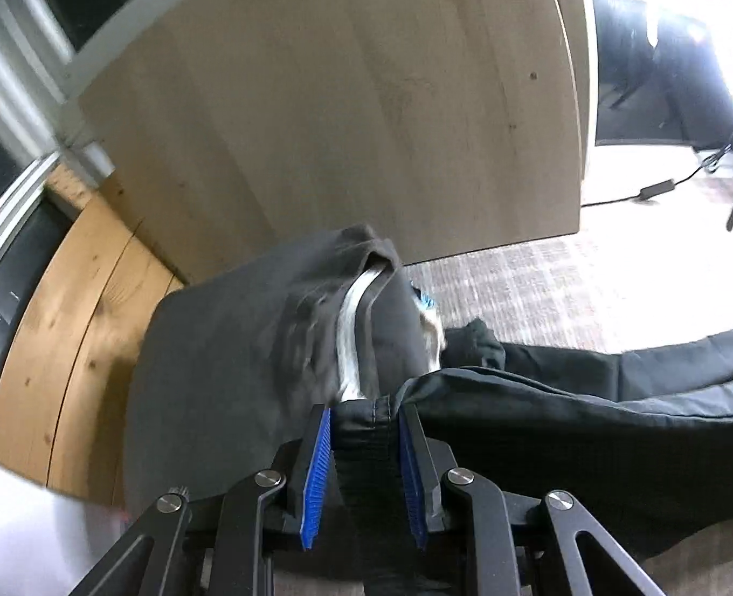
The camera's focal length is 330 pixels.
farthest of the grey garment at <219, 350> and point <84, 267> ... point <84, 267>
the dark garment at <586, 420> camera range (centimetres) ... 10.4
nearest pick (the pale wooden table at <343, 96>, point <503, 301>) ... pale wooden table at <343, 96>
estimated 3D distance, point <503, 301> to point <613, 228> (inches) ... 8.5
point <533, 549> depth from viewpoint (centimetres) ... 5.5
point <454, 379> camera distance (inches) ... 5.1
